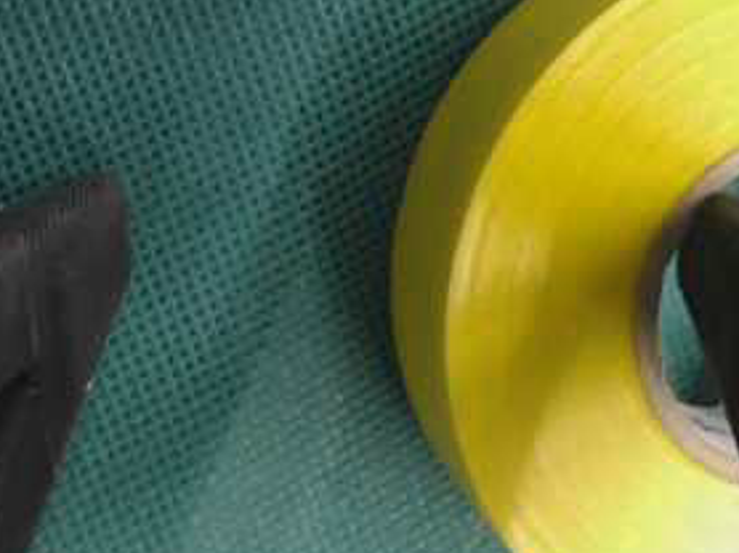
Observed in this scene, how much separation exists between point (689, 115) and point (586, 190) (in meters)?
0.012

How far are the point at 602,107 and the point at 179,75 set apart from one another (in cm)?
4.0

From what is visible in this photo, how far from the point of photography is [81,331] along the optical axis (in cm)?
15.8

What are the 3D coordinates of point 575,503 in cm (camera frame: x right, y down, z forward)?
(2.0, 2.2, 16.5)

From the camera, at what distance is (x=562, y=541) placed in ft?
0.545

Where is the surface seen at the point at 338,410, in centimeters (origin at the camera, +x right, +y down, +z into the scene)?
(-0.3, 1.4, 17.6)

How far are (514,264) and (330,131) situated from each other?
0.94 inches

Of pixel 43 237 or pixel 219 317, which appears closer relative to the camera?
pixel 43 237

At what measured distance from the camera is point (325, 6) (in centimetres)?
16.4

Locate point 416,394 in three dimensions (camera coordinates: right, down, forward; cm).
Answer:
(0.5, 1.2, 17.1)

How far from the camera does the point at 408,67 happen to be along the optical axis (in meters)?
0.168

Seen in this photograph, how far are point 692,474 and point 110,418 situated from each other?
0.058 meters

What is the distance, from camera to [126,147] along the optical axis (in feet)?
0.532

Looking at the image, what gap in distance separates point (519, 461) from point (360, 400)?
2.1 centimetres

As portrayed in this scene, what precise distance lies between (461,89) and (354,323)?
0.087 feet

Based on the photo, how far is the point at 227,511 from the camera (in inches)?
6.90

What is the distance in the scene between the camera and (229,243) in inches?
6.60

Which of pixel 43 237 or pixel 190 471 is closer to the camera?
pixel 43 237

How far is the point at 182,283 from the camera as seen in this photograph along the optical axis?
0.551 feet

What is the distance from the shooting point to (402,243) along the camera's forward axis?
0.170m

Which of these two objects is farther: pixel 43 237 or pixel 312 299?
pixel 312 299
